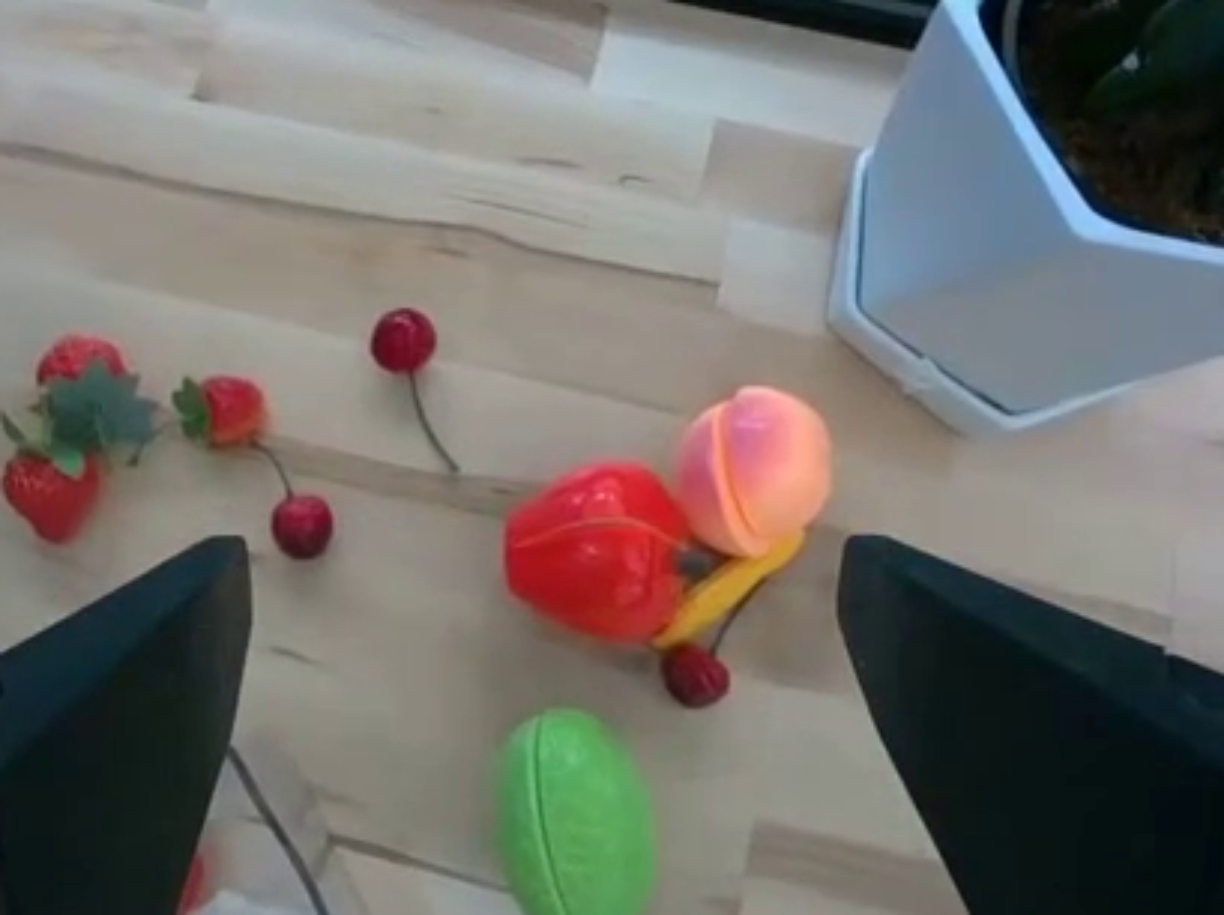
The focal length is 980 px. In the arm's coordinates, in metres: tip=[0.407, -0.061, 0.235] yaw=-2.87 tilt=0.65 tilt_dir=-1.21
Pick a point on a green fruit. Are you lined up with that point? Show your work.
Green fruit: pixel (576, 799)
Where the gripper would land if it went straight down: (554, 660)
Error right in the picture: about 0.005 m
Error up in the picture: about -0.042 m
Picture right, in the arm's axes = (cos(yaw), sin(yaw)) = (cos(-2.87), sin(-2.87)) = (-0.963, -0.268)
Picture up, in the arm's axes = (-sin(yaw), cos(yaw)) = (0.268, -0.963)
Move = error right * picture right + error up * picture up = 0.005 * (-0.963, -0.268) + (-0.042) * (0.268, -0.963) = (-0.016, 0.039) m
Goal = tip + move = (0.407, -0.061) + (-0.016, 0.039) = (0.391, -0.022) m
Length of the move = sqrt((-0.016)^2 + 0.039^2) = 0.042 m
Lined up (within 0.02 m)? 0.042 >= 0.02, so no
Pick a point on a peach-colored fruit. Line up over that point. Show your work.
Peach-colored fruit: pixel (755, 450)
Where the gripper would land if it went straight down: (554, 660)
Error right in the picture: about 0.067 m
Error up in the picture: about 0.066 m
Picture right, in the arm's axes = (cos(yaw), sin(yaw)) = (cos(-2.87), sin(-2.87)) = (-0.963, -0.268)
Picture up, in the arm's axes = (-sin(yaw), cos(yaw)) = (0.268, -0.963)
Move = error right * picture right + error up * picture up = 0.067 * (-0.963, -0.268) + 0.066 * (0.268, -0.963) = (-0.047, -0.082) m
Goal = tip + move = (0.407, -0.061) + (-0.047, -0.082) = (0.360, -0.143) m
Length of the move = sqrt((-0.047)^2 + (-0.082)^2) = 0.095 m
Lined up already (within 0.02 m)? 0.095 >= 0.02, so no
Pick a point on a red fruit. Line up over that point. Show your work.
Red fruit: pixel (695, 671)
Where the gripper would land if it went straight down: (554, 660)
Error right in the picture: about 0.047 m
Error up in the picture: about -0.004 m
Picture right, in the arm's axes = (cos(yaw), sin(yaw)) = (cos(-2.87), sin(-2.87)) = (-0.963, -0.268)
Picture up, in the arm's axes = (-sin(yaw), cos(yaw)) = (0.268, -0.963)
Move = error right * picture right + error up * picture up = 0.047 * (-0.963, -0.268) + (-0.004) * (0.268, -0.963) = (-0.046, -0.009) m
Goal = tip + move = (0.407, -0.061) + (-0.046, -0.009) = (0.361, -0.070) m
Length of the move = sqrt((-0.046)^2 + (-0.009)^2) = 0.047 m
Lined up already (within 0.02 m)? 0.047 >= 0.02, so no
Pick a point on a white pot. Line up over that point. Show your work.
White pot: pixel (1019, 306)
Where the gripper would land if it went straight down: (554, 660)
Error right in the picture: about 0.136 m
Error up in the picture: about 0.097 m
Picture right, in the arm's axes = (cos(yaw), sin(yaw)) = (cos(-2.87), sin(-2.87)) = (-0.963, -0.268)
Picture up, in the arm's axes = (-sin(yaw), cos(yaw)) = (0.268, -0.963)
Move = error right * picture right + error up * picture up = 0.136 * (-0.963, -0.268) + 0.097 * (0.268, -0.963) = (-0.105, -0.130) m
Goal = tip + move = (0.407, -0.061) + (-0.105, -0.130) = (0.302, -0.191) m
Length of the move = sqrt((-0.105)^2 + (-0.130)^2) = 0.167 m
Lined up already (within 0.02 m)? 0.167 >= 0.02, so no
